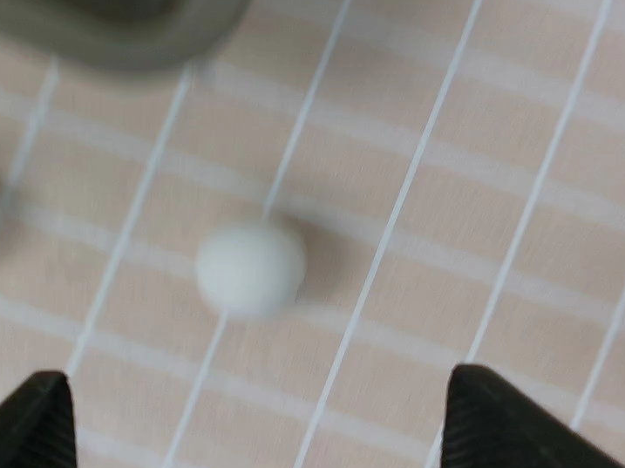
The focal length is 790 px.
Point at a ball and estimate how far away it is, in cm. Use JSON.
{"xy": [249, 264], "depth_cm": 27.4}
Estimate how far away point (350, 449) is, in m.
0.302
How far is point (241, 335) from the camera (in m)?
0.299
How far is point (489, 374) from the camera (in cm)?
11.0
